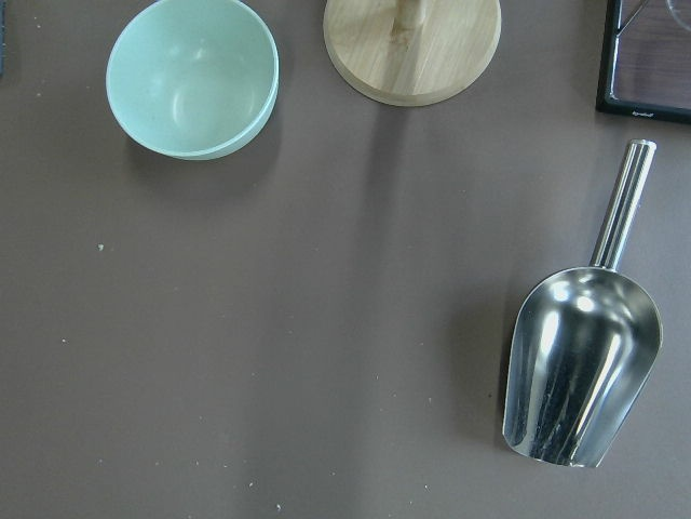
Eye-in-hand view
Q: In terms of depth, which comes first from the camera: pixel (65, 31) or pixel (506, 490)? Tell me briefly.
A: That's pixel (506, 490).
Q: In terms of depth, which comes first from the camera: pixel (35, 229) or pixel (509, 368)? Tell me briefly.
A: That's pixel (509, 368).
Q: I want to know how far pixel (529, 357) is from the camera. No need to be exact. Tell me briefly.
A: Roughly 36 centimetres.
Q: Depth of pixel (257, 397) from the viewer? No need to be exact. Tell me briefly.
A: Around 40 centimetres.
